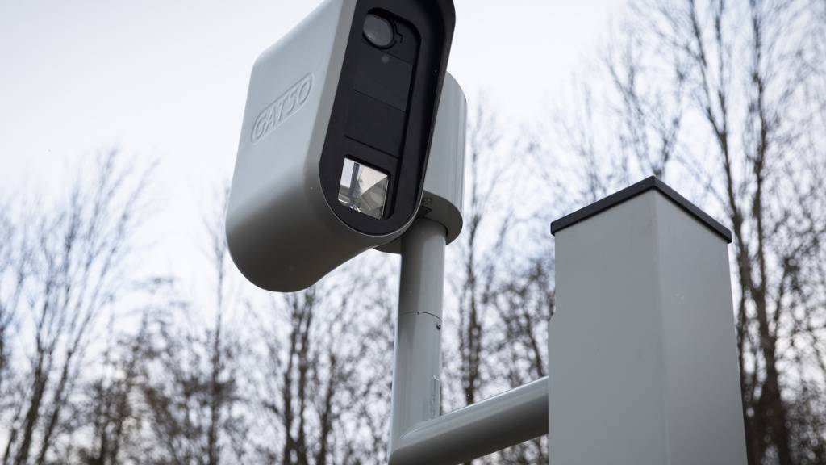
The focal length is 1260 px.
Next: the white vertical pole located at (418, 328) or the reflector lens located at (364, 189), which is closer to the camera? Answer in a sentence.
Looking at the white vertical pole located at (418, 328) and the reflector lens located at (364, 189), the camera sits closer to the reflector lens.
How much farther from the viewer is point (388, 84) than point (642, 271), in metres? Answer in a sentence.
Along the optical axis, point (388, 84) is offset behind point (642, 271) by 0.51 m.
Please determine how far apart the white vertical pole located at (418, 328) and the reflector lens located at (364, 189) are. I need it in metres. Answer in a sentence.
The vector from the white vertical pole located at (418, 328) to the reflector lens located at (364, 189) has a length of 0.61 m.
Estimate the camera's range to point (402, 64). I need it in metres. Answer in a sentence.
The estimated depth of point (402, 64) from the camera is 2.70 m.
